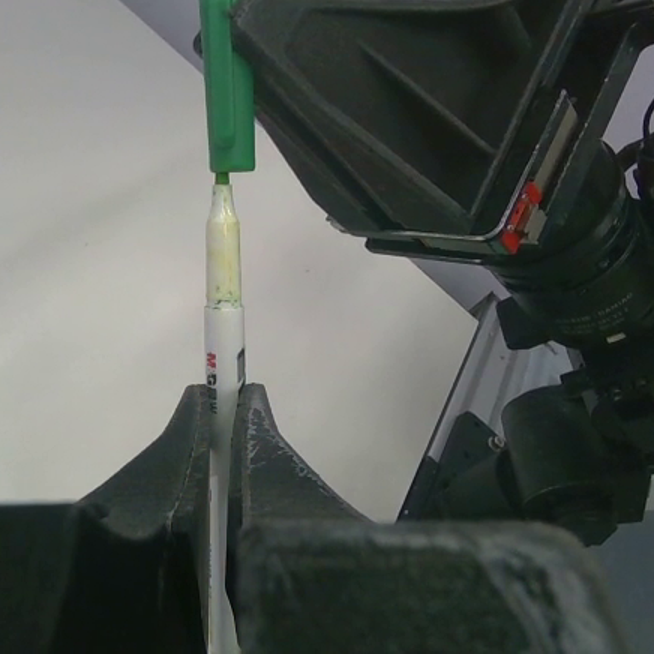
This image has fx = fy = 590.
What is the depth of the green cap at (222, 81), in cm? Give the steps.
Actual span ≈ 1.0 cm
Edge pixels: (205, 83), (250, 80)
Span in pixels = √((250 - 205)² + (83 - 80)²) = 45 px
Depth = focal length × actual span / span in pixels = 590 × 1.0 / 45 = 13.1 cm
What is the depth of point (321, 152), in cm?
15.3
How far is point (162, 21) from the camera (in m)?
0.692
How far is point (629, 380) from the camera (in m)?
0.243
